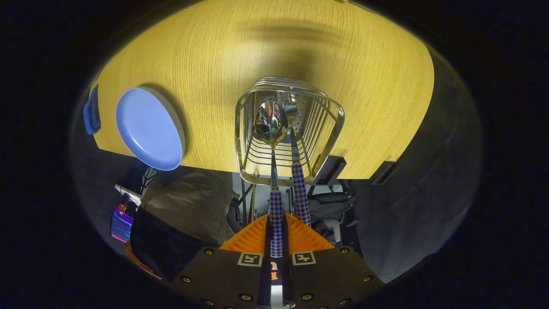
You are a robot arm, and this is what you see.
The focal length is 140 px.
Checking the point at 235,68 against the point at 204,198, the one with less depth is the point at 235,68.
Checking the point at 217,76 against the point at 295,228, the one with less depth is the point at 295,228.
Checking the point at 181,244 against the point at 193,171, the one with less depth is the point at 181,244.
